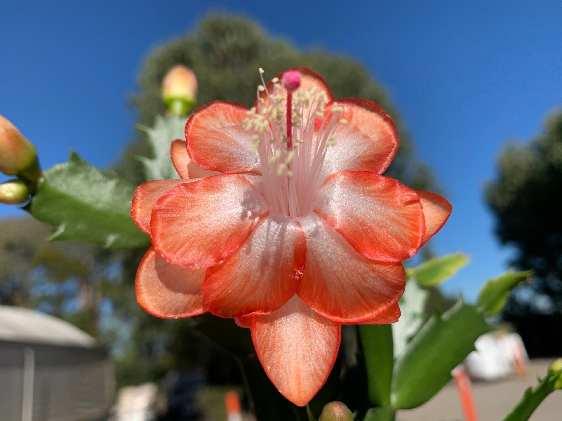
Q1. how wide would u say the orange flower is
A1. approximately 63mm

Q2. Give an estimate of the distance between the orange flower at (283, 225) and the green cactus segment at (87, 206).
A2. approximately 50mm

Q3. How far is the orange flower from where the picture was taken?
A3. approximately 123mm

